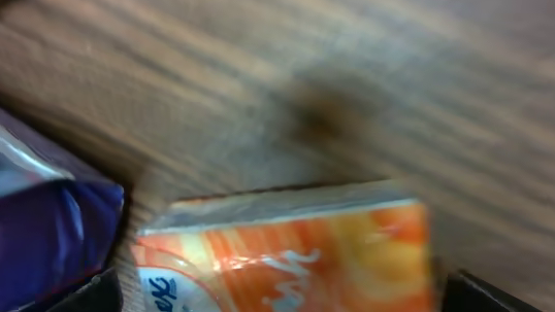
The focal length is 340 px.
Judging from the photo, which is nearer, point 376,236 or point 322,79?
point 376,236

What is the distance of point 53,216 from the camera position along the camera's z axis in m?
0.081

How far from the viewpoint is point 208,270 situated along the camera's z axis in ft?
0.274

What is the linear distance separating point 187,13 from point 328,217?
77mm

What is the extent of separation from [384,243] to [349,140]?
0.036 m

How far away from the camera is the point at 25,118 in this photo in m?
0.118

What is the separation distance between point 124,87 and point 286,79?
0.054 m

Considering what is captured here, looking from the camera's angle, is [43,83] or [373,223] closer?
[373,223]

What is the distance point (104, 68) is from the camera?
0.112 metres

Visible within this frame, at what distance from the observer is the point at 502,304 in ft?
0.227

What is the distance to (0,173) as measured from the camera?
0.072 m

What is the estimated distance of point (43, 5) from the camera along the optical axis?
4.43 inches

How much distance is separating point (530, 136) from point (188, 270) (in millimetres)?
105

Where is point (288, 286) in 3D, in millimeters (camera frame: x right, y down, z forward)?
(3, 33, 83)

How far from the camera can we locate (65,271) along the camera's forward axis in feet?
0.286

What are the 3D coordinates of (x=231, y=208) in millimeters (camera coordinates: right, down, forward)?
(-14, 16, 101)

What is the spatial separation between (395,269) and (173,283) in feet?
0.183

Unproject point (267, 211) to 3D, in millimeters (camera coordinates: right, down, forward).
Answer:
(-3, 15, 92)

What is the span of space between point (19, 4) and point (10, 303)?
9.7 cm

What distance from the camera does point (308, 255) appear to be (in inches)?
3.22

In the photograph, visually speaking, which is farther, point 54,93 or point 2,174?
point 54,93
